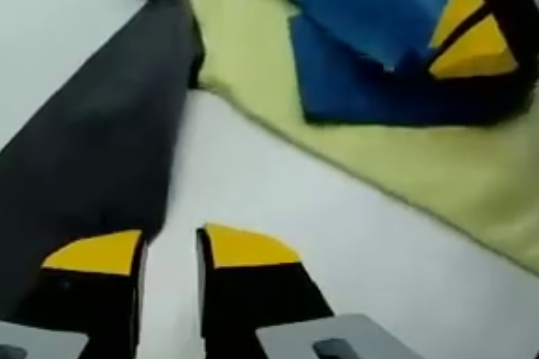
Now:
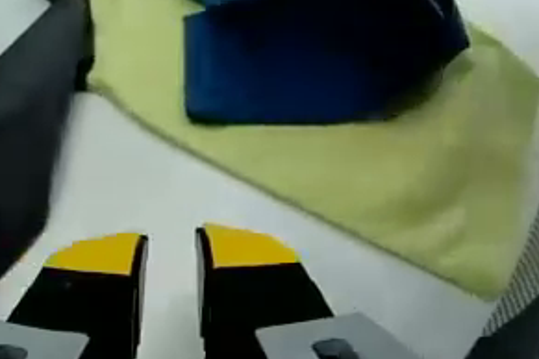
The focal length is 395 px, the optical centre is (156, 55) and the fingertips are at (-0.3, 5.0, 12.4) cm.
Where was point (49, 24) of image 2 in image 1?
[151, 21]
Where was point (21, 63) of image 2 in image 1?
[128, 59]
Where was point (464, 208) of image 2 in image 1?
out of view
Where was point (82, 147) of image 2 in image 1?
[199, 144]
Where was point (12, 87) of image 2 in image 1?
[120, 83]
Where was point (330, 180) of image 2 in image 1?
[432, 179]
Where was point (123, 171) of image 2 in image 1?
[243, 169]
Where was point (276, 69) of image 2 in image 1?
[383, 72]
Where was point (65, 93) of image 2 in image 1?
[180, 90]
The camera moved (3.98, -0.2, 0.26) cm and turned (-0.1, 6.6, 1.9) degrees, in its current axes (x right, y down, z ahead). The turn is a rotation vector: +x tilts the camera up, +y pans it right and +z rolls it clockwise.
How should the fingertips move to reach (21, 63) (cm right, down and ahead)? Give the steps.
Match in image 1: (128, 59)
Lens distortion: too large to triangulate
Depth: about 24.1 cm
Right of the camera: about -8.6 cm
Down from the camera: about 0.5 cm
From the fingertips = (right, down, depth) - fingertips = (-8.6, 0.5, 24.1) - (-0.3, 5.0, 12.4) = (-8.3, -4.5, 11.7) cm
Between the fingers? no
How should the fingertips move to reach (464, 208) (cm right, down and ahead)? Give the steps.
Match in image 1: out of view, so can't triangulate
Depth: about 13.4 cm
Right of the camera: about 14.7 cm
Down from the camera: about 7.3 cm
From the fingertips = (right, down, depth) - fingertips = (14.7, 7.3, 13.4) - (-0.3, 5.0, 12.4) = (15.0, 2.3, 1.0) cm
Between the fingers? no
